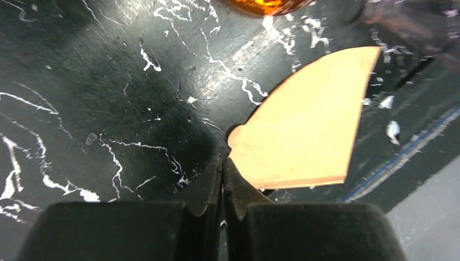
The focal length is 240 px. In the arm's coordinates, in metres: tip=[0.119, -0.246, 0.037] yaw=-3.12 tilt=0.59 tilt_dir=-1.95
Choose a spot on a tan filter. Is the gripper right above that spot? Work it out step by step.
Tan filter: pixel (291, 145)
Where the gripper would land: (214, 146)
Gap right in the image ~ 0.062 m
Gap up in the image ~ -0.004 m
Image right, in the arm's axes = (cos(yaw), sin(yaw)) = (cos(-3.12), sin(-3.12)) = (-1.000, -0.022)
Image up, in the arm's axes = (-sin(yaw), cos(yaw)) = (0.022, -1.000)
Move = gap right * image right + gap up * image up = 0.062 * (-1.000, -0.022) + (-0.004) * (0.022, -1.000) = (-0.062, 0.003) m
Goal = tip + move = (0.119, -0.246) + (-0.062, 0.003) = (0.057, -0.243) m
Distance to move = sqrt((-0.062)**2 + 0.003**2) = 0.062 m
Lined up (within 0.02 m)? 0.062 >= 0.02, so no
